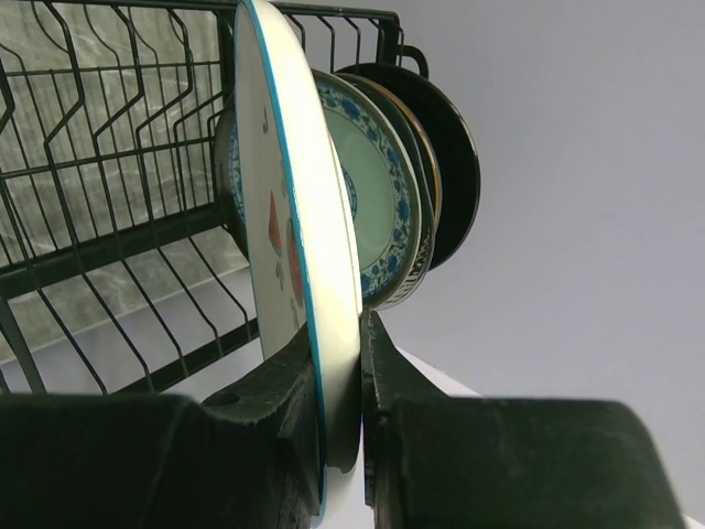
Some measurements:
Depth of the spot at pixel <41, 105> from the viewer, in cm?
Depth: 34.5 centimeters.
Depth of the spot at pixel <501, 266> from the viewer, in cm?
Depth: 41.6 centimeters.
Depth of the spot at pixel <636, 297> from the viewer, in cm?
Depth: 34.8 centimeters.
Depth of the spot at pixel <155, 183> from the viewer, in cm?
Depth: 44.2 centimeters.
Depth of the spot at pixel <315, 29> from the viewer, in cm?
Depth: 47.2 centimeters.
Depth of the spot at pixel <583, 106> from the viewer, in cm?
Depth: 32.9 centimeters.
